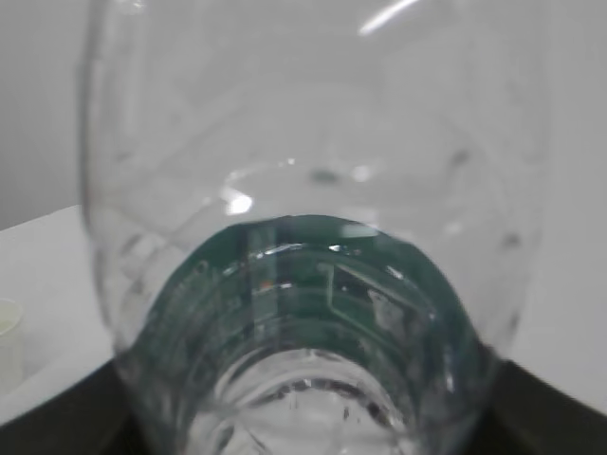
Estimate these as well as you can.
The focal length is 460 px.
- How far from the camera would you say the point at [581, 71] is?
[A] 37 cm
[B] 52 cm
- [A] 37 cm
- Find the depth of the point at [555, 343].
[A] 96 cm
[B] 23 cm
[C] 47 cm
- [C] 47 cm
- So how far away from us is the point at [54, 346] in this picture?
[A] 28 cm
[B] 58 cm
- [B] 58 cm
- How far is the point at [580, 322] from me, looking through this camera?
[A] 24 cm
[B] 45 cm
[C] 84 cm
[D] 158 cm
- [B] 45 cm
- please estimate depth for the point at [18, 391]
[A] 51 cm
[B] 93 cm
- [A] 51 cm
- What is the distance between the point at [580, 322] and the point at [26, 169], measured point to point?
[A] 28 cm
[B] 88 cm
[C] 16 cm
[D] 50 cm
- [B] 88 cm
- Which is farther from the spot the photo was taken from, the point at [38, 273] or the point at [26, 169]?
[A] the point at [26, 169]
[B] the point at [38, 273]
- [A] the point at [26, 169]
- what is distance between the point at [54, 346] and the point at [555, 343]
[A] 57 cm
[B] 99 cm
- [A] 57 cm
